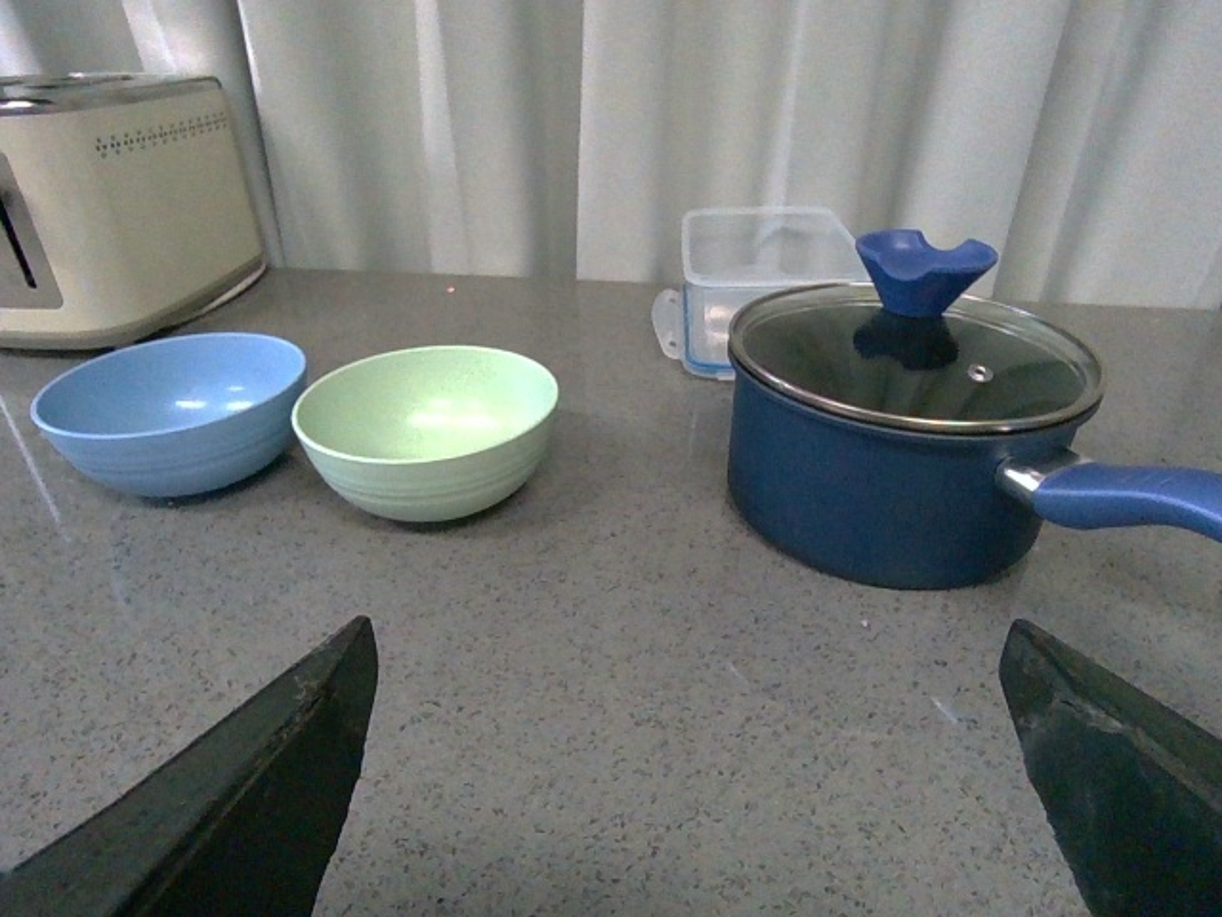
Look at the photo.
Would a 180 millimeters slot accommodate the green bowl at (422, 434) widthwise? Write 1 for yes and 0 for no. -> 1
